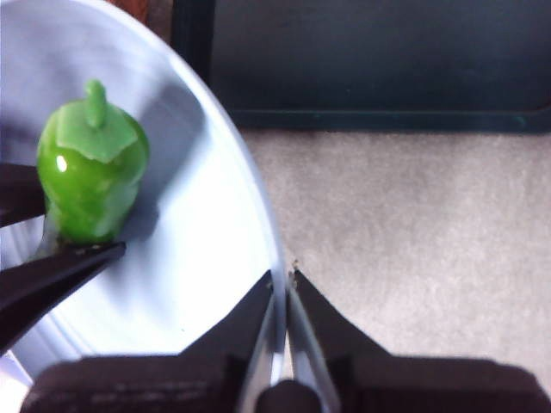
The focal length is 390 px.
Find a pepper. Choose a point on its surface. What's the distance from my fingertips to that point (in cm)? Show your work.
Where the fingertips would meet: pixel (285, 298), depth ~ 12.3 cm
Pepper: pixel (92, 157), depth ~ 13.1 cm
Ahead = object depth - fingertip depth = 13.1 - 12.3 = 0.8 cm
Right of the fingertips ~ -6.5 cm
Down from the fingertips ~ -4.6 cm
Distance = sqrt(ahead**2 + right**2 + down**2) = sqrt(0.8**2 + (-6.5)**2 + (-4.6)**2) = 8.0 cm
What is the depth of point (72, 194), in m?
0.136
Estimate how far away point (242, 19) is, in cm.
27.1
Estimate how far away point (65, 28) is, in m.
0.148
